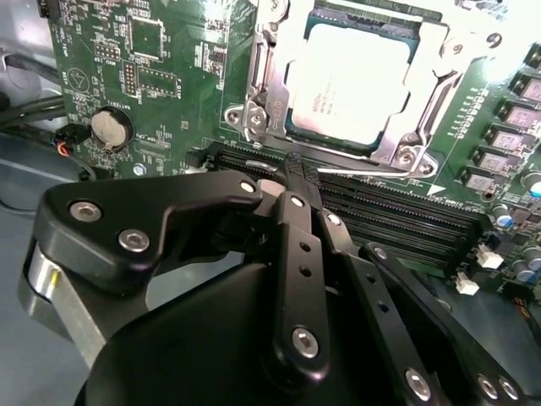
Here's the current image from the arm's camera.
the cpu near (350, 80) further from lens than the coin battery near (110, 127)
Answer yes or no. No.
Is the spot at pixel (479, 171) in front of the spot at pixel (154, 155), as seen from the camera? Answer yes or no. Yes.
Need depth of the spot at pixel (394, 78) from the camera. About 13.0 cm.
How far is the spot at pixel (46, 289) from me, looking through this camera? About 7.3 cm.
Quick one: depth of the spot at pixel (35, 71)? About 19.1 cm.
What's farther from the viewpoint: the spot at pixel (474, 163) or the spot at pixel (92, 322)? The spot at pixel (474, 163).
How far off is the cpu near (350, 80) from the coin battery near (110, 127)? About 12.4 cm.
